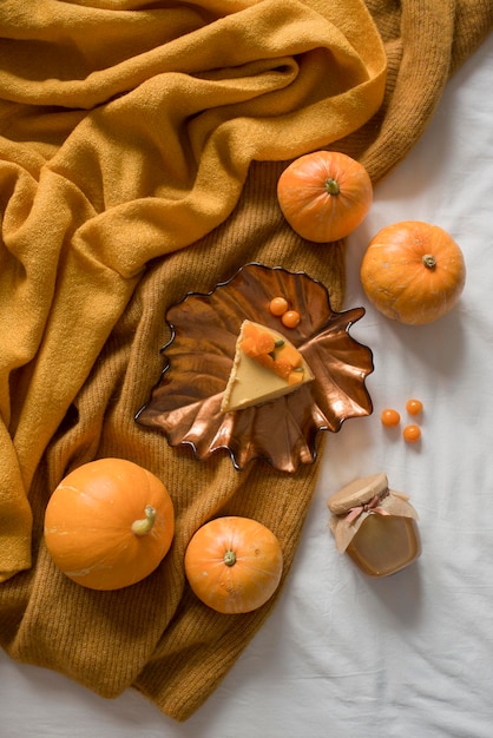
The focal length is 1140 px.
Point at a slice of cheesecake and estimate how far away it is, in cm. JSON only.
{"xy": [263, 368], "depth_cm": 124.9}
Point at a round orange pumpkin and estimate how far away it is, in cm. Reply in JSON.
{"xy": [109, 524], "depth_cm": 116.8}
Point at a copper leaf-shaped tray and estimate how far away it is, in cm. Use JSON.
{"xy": [216, 358], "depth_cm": 128.6}
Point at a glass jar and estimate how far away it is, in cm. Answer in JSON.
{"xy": [375, 526], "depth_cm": 127.0}
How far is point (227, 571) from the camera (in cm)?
120.2
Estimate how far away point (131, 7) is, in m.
1.29
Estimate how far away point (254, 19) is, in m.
1.28
